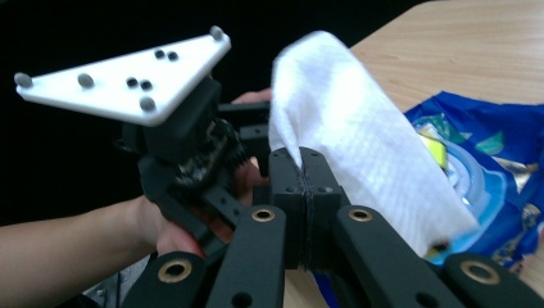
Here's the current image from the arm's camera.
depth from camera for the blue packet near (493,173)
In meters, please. 0.191 meters.
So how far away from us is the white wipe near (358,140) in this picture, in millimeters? 138 millimeters.
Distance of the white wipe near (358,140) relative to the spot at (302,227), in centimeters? 7.1 centimeters.
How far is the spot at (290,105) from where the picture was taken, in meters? 0.127 meters.
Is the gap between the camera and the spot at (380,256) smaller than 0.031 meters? No.
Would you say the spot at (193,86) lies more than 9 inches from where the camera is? No.
